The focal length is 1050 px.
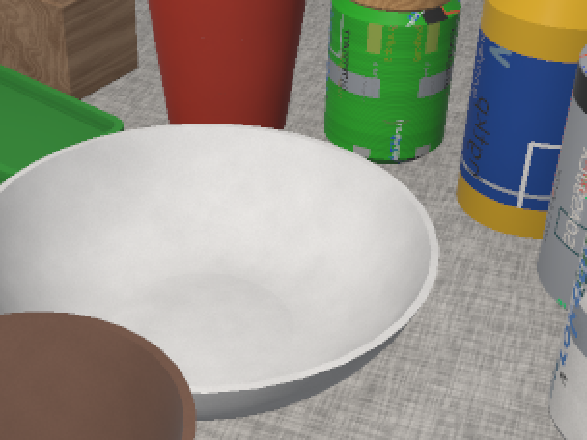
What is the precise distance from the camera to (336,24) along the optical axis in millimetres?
511

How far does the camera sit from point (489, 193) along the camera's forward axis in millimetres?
483

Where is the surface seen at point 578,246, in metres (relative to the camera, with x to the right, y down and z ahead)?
(0.110, 0.010, 0.415)

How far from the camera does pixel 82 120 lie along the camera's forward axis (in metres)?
0.561

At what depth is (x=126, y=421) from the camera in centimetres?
28.7

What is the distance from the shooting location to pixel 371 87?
510mm

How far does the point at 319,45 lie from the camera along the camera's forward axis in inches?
26.01

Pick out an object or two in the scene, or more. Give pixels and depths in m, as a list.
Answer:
- bowl [213, 255]: 0.455 m
- bottle [537, 56]: 0.440 m
- jar [391, 51]: 0.499 m

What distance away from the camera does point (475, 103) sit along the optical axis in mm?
476

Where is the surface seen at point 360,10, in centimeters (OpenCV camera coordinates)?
(3.1, -9.7, 49.8)

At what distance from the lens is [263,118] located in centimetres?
54.2
